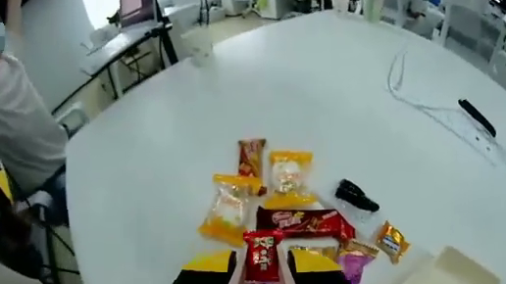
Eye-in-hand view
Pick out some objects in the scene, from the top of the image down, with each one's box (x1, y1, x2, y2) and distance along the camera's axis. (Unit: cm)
- red brown snack packet: [238, 139, 267, 196], 23.7 cm
- yellow clear candy packet: [264, 151, 317, 210], 22.3 cm
- yellow clear candy packet: [198, 174, 262, 248], 19.1 cm
- red snack bar: [256, 207, 356, 242], 18.6 cm
- red snack bar: [243, 230, 282, 282], 10.9 cm

